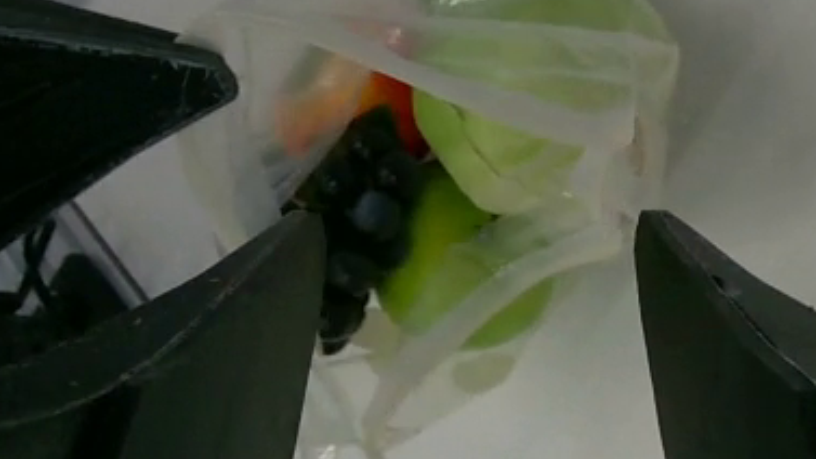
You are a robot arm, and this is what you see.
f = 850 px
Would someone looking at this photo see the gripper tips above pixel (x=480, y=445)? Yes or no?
yes

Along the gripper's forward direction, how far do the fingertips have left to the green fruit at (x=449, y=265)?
roughly 67 millimetres

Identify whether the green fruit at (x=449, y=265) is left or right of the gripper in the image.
left

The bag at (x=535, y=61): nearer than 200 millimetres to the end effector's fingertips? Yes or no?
yes

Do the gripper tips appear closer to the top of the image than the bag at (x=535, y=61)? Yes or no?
no

